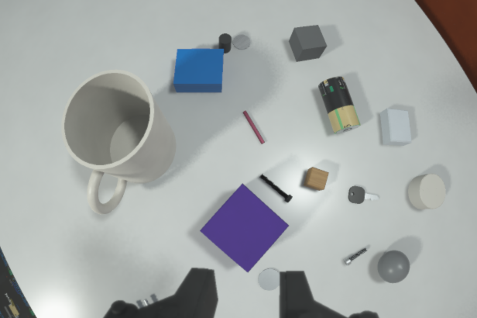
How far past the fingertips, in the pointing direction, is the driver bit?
25.7 cm.
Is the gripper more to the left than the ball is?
Yep.
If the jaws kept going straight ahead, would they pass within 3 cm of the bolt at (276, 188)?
Nope.
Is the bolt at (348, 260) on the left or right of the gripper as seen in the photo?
Right.
